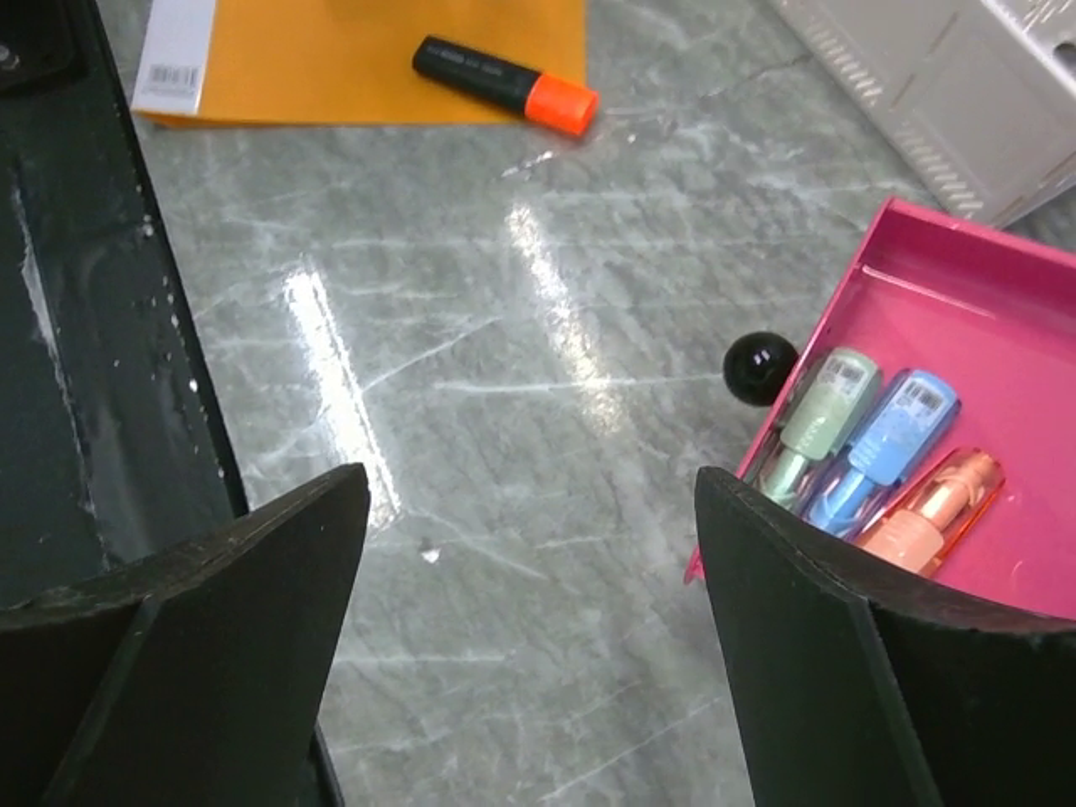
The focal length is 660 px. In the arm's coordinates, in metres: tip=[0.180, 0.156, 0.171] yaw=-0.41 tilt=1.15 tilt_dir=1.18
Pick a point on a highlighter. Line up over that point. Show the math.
Highlighter: pixel (547, 100)
Where the gripper would land: (559, 537)
Offset right in the picture ≈ -0.006 m
Offset up in the picture ≈ 0.227 m
Picture right, in the arm's axes = (cos(yaw), sin(yaw)) = (cos(-0.41), sin(-0.41)) = (0.917, -0.399)
Picture up, in the arm's axes = (-sin(yaw), cos(yaw)) = (0.399, 0.917)
Move = offset right × picture right + offset up × picture up = -0.006 × (0.917, -0.399) + 0.227 × (0.399, 0.917) = (0.085, 0.211) m
Goal = tip + move = (0.180, 0.156) + (0.085, 0.211) = (0.265, 0.367) m
Distance to move = √(0.085² + 0.211²) = 0.227 m
Lined up already (within 0.02 m)? 0.227 ≥ 0.02, so no
